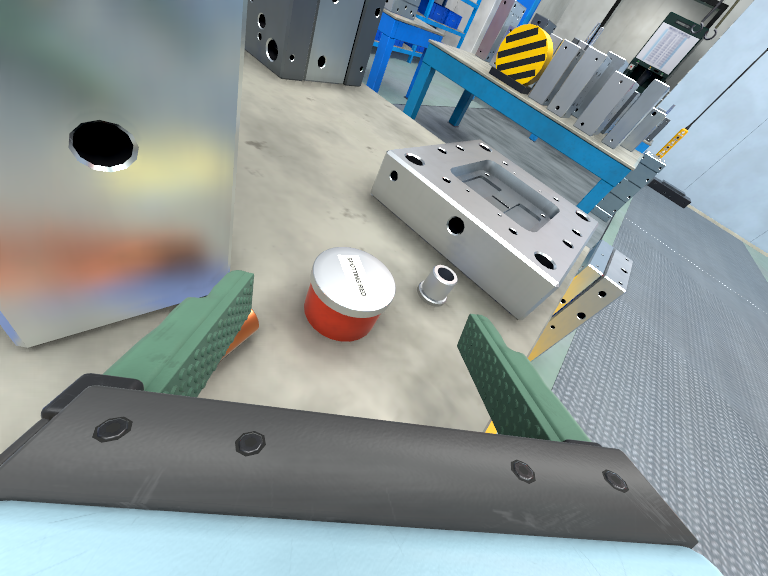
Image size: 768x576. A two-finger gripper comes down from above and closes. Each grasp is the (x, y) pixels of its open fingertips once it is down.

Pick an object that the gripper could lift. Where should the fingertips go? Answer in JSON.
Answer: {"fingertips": [[414, 278], [452, 305]]}

